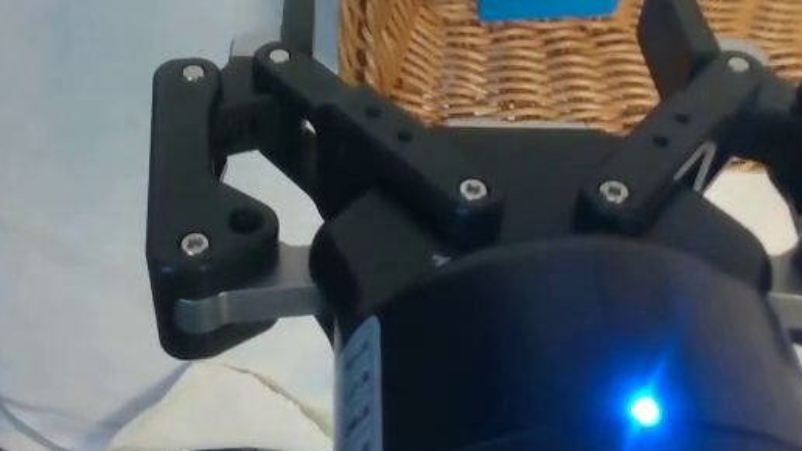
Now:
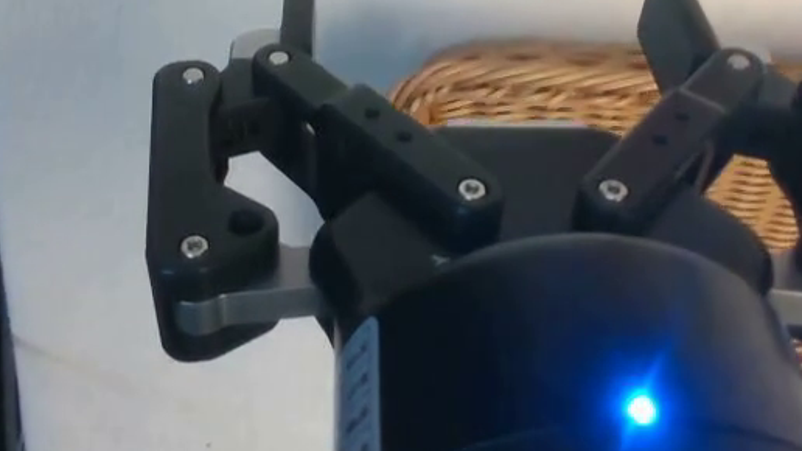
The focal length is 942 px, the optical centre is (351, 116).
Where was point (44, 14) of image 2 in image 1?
out of view
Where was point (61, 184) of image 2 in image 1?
out of view
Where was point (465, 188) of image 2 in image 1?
moved
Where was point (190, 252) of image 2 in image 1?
moved
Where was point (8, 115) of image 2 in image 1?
out of view
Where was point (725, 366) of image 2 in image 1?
on the gripper
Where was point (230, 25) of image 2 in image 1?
out of view
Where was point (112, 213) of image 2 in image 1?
out of view
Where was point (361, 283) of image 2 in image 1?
on the gripper
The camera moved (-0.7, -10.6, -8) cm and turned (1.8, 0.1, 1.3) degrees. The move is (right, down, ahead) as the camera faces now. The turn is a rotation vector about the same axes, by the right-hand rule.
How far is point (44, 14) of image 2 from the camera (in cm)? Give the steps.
Match in image 1: out of view, so can't triangulate
Depth by eye ~ 40.9 cm
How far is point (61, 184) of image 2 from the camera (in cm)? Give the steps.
Match in image 1: out of view, so can't triangulate
Depth by eye ~ 47.5 cm
